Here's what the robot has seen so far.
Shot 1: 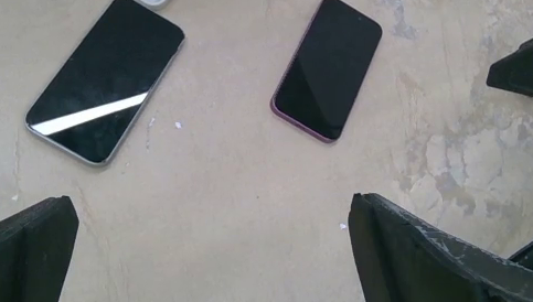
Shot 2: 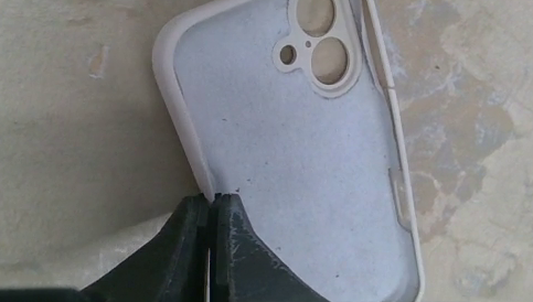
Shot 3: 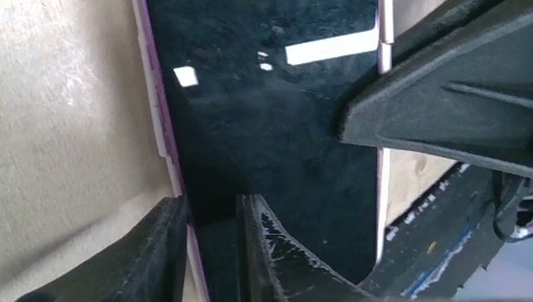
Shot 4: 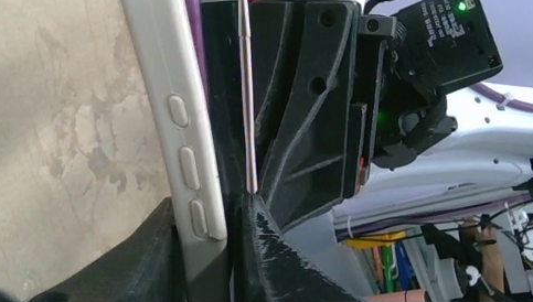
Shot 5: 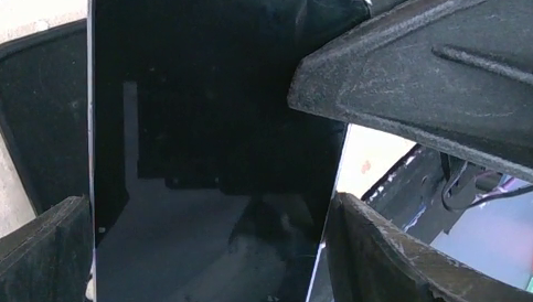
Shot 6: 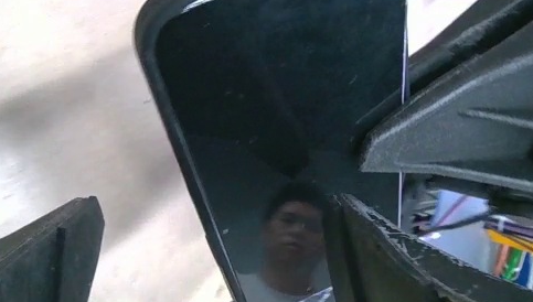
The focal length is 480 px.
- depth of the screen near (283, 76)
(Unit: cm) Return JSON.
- {"answer_cm": 12.6}
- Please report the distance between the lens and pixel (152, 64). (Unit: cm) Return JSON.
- {"answer_cm": 10.8}
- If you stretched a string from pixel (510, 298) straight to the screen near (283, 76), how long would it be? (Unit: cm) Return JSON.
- {"answer_cm": 7.5}
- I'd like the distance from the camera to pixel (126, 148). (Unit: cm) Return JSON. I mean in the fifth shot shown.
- {"answer_cm": 12.8}
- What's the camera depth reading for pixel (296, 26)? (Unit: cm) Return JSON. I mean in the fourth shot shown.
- {"answer_cm": 23.2}
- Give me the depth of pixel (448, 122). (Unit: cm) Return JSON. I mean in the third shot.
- {"answer_cm": 16.2}
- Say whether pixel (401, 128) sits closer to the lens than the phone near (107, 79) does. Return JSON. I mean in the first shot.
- {"answer": false}
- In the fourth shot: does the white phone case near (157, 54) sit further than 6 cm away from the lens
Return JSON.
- {"answer": true}
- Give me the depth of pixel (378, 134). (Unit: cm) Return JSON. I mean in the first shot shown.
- {"answer_cm": 45.5}
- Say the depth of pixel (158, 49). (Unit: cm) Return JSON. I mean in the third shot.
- {"answer_cm": 12.2}
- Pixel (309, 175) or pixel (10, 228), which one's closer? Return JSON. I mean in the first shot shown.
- {"answer": "pixel (10, 228)"}
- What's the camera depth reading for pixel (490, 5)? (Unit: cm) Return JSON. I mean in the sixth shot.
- {"answer_cm": 16.2}
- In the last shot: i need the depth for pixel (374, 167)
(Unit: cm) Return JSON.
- {"answer_cm": 15.9}
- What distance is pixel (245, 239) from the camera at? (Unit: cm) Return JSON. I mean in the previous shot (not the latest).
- {"answer_cm": 14.6}
